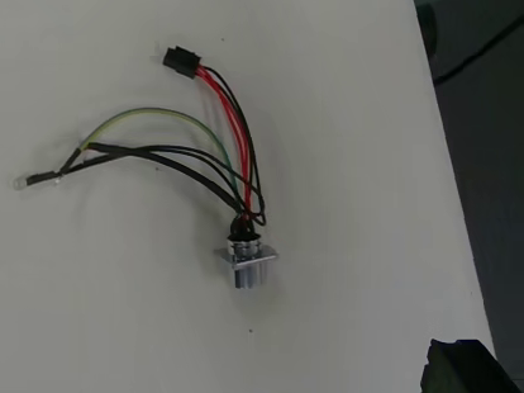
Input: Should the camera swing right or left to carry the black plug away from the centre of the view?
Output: right
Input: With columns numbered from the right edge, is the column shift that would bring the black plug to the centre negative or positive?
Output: negative
